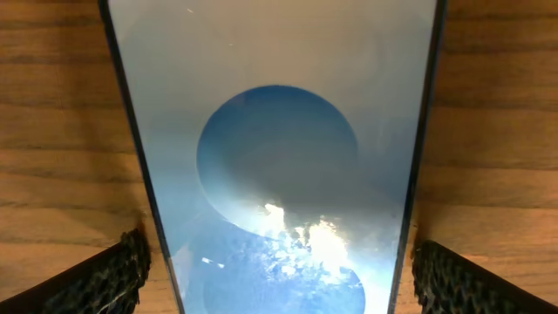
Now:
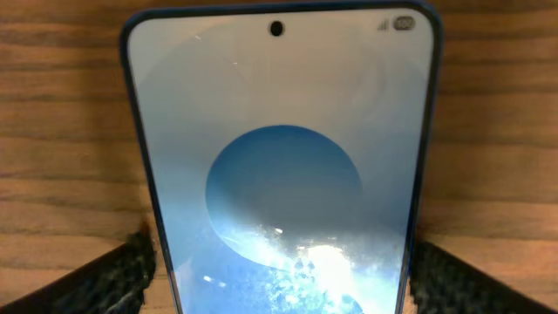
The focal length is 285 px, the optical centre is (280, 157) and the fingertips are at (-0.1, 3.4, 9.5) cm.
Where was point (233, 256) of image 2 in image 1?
[228, 229]
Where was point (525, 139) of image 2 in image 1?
[530, 103]
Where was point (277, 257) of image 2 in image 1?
[272, 227]
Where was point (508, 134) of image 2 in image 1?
[513, 97]
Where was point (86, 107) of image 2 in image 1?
[68, 70]
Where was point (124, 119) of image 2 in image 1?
[108, 83]
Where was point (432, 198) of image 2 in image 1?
[432, 165]
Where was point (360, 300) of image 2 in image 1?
[357, 270]
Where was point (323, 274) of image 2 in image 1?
[319, 244]
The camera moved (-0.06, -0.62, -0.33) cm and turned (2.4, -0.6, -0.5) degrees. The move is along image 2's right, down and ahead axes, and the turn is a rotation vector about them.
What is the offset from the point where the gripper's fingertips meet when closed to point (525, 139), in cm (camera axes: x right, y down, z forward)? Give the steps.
Match in image 1: (530, 103)
Lens distortion: small
Without the rotation = (530, 103) rotated by (-2.4, 0.6, 0.5) degrees = (534, 117)
Shift in y = 117 - 139 = -22 px
Pixels from centre = 117 - 157 = -40 px
Depth = (focal length * move down - pixels from centre * move ahead) / shift = (285 * (-0.62) - (-40) * (-0.33)) / (-22) = (-176.7 - 13.2) / (-22) = -189.9 / (-22) = 8.6 cm
Right of the camera = (x - centre x) * depth / focal length = (525 - 280) * 8.6 / 285 = 7.4 cm
Down from the camera = (y - centre y) * depth / focal length = (139 - 157) * 8.6 / 285 = -0.5 cm
From the fingertips = (right, down, depth) - fingertips = (7.4, -0.5, 8.6) - (-0.1, 3.4, 9.5) = (7.5, -3.9, -0.9) cm
Between the fingers? no
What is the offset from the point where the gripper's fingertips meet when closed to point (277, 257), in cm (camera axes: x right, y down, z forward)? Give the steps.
Match in image 1: (272, 227)
Lens distortion: small
Without the rotation = (272, 227) rotated by (-2.4, 0.6, 0.5) degrees = (274, 240)
Shift in y = 240 - 257 = -17 px
Pixels from centre = 240 - 157 = 83 px
Depth = (focal length * move down - pixels from centre * move ahead) / shift = (285 * (-0.62) - 83 * (-0.33)) / (-17) = (-176.7 - (-27.39)) / (-17) = -149.31 / (-17) = 8.8 cm
Right of the camera = (x - centre x) * depth / focal length = (277 - 280) * 8.8 / 285 = -0.1 cm
Down from the camera = (y - centre y) * depth / focal length = (257 - 157) * 8.8 / 285 = 3.1 cm
From the fingertips = (right, down, depth) - fingertips = (-0.1, 3.1, 8.8) - (-0.1, 3.4, 9.5) = (0.0, -0.3, -0.7) cm
Between the fingers? yes
